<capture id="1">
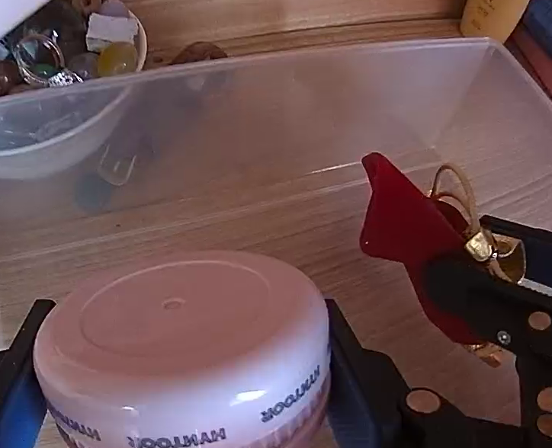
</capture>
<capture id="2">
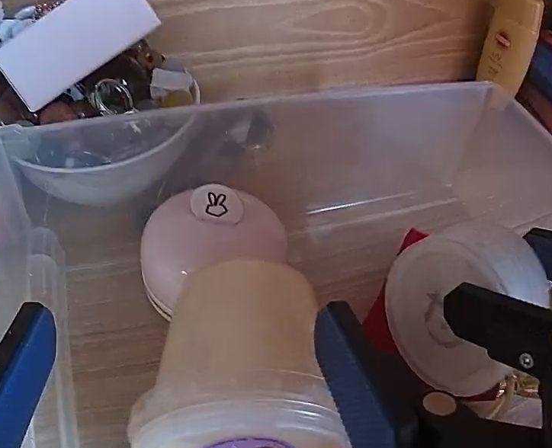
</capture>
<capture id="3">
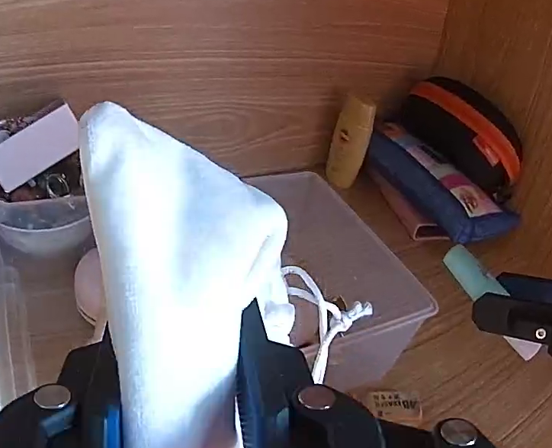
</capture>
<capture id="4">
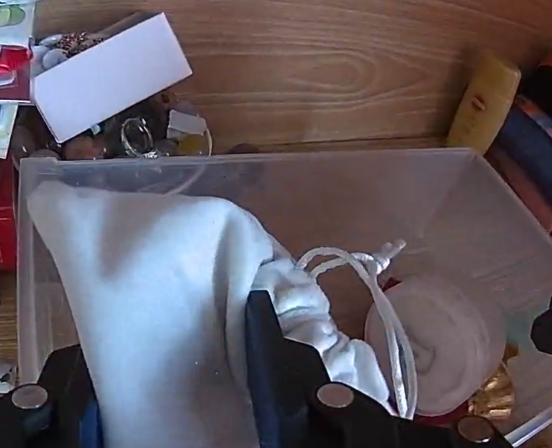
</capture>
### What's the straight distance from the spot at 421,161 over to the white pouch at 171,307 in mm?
Just about 194 millimetres.

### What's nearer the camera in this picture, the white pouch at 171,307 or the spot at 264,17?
The white pouch at 171,307 is closest.

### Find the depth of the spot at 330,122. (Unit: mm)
Roughly 368 millimetres.

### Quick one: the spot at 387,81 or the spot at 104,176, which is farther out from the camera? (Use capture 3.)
The spot at 387,81 is deeper.

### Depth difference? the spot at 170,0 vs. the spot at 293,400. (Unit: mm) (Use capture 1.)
That's about 151 millimetres.

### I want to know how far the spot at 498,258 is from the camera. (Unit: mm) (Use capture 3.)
About 473 millimetres from the camera.

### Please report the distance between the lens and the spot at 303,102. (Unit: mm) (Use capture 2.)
Approximately 199 millimetres.

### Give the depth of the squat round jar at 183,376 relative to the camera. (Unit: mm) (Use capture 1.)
Estimated at 74 millimetres.

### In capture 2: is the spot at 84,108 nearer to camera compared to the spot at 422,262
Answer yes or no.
No

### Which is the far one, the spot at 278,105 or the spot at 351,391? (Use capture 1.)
Probably the spot at 278,105.

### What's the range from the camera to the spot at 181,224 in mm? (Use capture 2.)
I'd estimate 178 millimetres.

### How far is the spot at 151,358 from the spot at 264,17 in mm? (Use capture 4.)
I get 244 millimetres.

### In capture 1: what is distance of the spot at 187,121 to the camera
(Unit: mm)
It's about 168 millimetres away.

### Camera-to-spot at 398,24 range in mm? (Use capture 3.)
I'd estimate 485 millimetres.

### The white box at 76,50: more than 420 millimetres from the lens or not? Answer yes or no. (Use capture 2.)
No

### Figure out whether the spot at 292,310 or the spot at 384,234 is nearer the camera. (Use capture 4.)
The spot at 292,310 is nearer the lens.

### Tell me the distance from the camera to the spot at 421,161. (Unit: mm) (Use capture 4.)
It's about 259 millimetres away.

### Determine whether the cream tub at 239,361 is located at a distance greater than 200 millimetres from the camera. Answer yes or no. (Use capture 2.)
No

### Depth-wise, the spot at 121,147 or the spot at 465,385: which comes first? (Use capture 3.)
The spot at 121,147.

